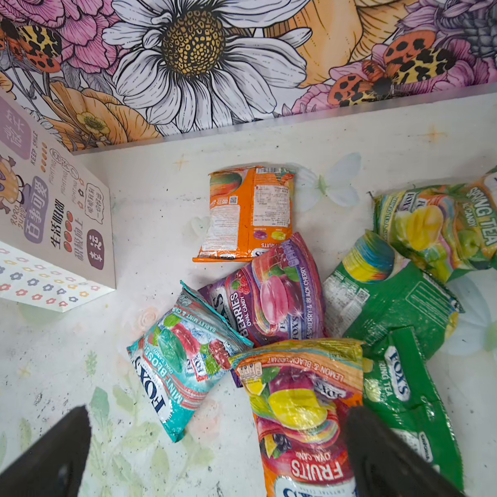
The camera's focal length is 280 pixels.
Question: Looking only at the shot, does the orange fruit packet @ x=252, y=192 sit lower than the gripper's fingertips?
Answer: Nope.

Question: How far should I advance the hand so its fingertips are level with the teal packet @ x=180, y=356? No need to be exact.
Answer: Roughly 19 cm.

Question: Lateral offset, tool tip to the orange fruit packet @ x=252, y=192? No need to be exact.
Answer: Should be 5 cm right.

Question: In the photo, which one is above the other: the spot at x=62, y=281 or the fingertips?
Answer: In the photo, the spot at x=62, y=281 is above the fingertips.

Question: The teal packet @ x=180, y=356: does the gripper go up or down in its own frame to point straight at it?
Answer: Move down.

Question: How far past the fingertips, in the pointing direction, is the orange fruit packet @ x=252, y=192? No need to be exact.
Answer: Approx. 33 cm.

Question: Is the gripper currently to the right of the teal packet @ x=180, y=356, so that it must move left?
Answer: yep

